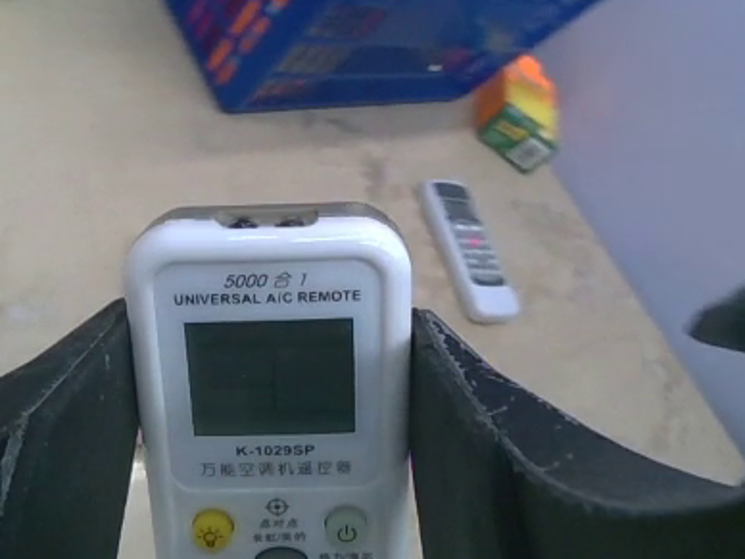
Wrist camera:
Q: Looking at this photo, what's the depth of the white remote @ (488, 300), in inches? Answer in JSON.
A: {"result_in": 24.1}
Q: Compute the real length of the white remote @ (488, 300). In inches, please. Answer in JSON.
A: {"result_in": 5.1}
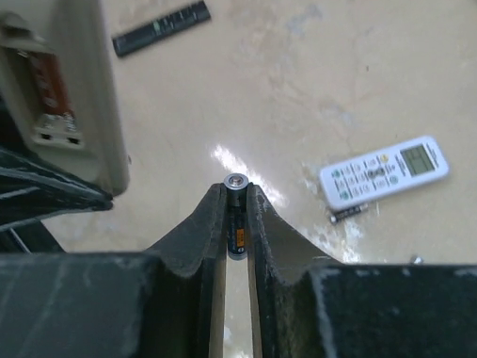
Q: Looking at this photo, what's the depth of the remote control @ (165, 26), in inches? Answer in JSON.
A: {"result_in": 21.3}
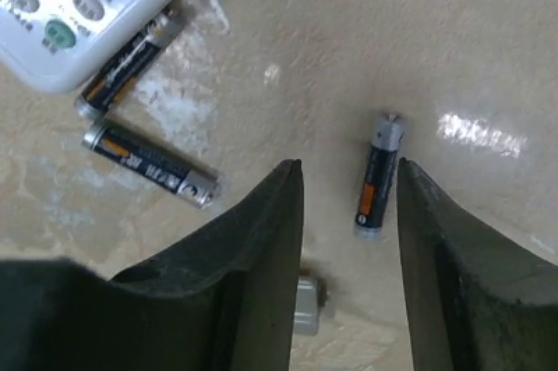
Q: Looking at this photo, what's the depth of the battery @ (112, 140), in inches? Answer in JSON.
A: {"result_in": 6.7}
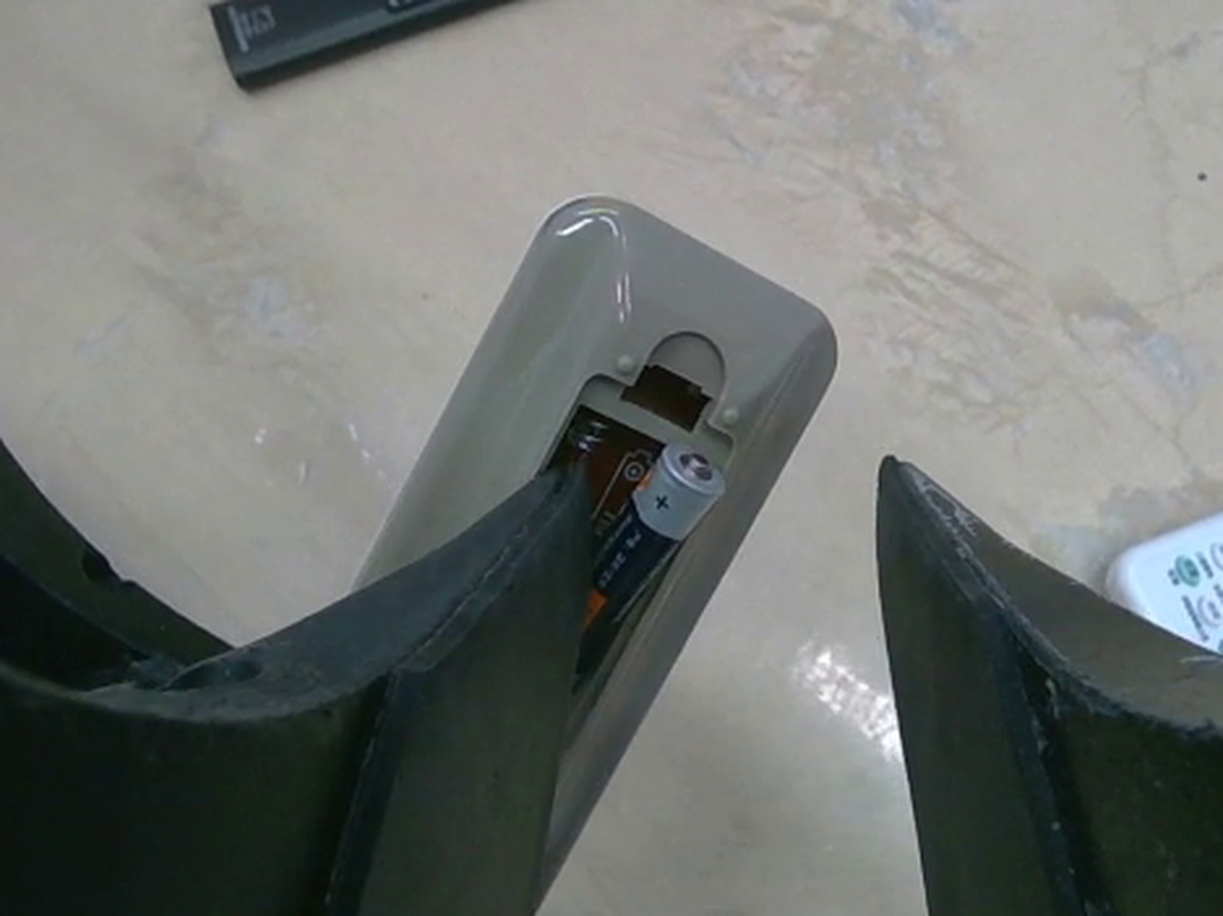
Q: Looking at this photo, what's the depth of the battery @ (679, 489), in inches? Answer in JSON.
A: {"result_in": 5.6}
